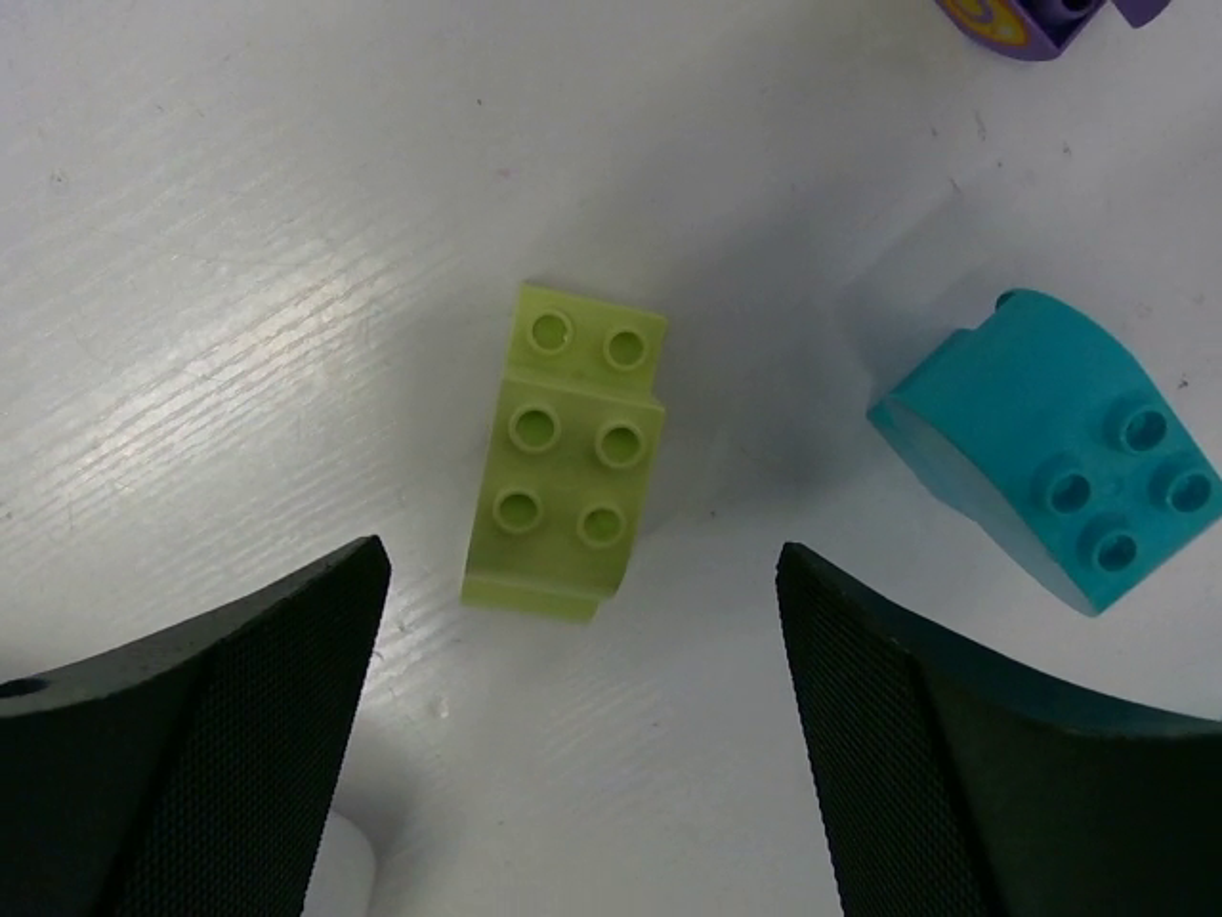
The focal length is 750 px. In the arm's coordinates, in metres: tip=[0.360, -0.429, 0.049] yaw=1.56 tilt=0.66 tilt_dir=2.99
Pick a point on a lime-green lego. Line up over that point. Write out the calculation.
Lime-green lego: pixel (568, 453)
Where the gripper would land: (578, 552)
Error right in the image ≈ -0.002 m
Error up in the image ≈ 0.021 m
Image right, in the arm's axes = (cos(yaw), sin(yaw)) = (cos(1.56), sin(1.56)) = (0.011, 1.000)
Image up, in the arm's axes = (-sin(yaw), cos(yaw)) = (-1.000, 0.011)
Move = error right × image right + error up × image up = -0.002 × (0.011, 1.000) + 0.021 × (-1.000, 0.011) = (-0.021, -0.002) m
Goal = tip + move = (0.360, -0.429) + (-0.021, -0.002) = (0.339, -0.431) m
Length of the move = √((-0.021)² + (-0.002)²) = 0.021 m
Lined up to begin with (within 0.02 m)? 0.021 ≥ 0.02, so no
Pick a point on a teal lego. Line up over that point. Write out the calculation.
Teal lego: pixel (1060, 449)
Where the gripper would land: (578, 552)
Error right in the image ≈ 0.080 m
Error up in the image ≈ 0.025 m
Image right, in the arm's axes = (cos(yaw), sin(yaw)) = (cos(1.56), sin(1.56)) = (0.011, 1.000)
Image up, in the arm's axes = (-sin(yaw), cos(yaw)) = (-1.000, 0.011)
Move = error right × image right + error up × image up = 0.080 × (0.011, 1.000) + 0.025 × (-1.000, 0.011) = (-0.024, 0.080) m
Goal = tip + move = (0.360, -0.429) + (-0.024, 0.080) = (0.336, -0.349) m
Length of the move = √((-0.024)² + 0.080²) = 0.084 m
Lined up to begin with (within 0.02 m)? 0.084 ≥ 0.02, so no
